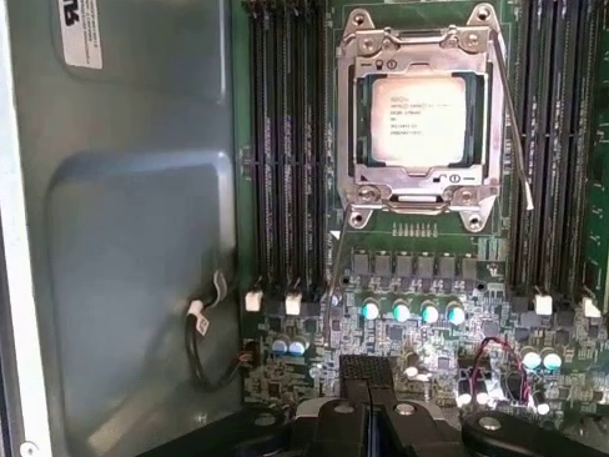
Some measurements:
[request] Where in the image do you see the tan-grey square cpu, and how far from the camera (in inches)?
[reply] (422, 122), 9 in
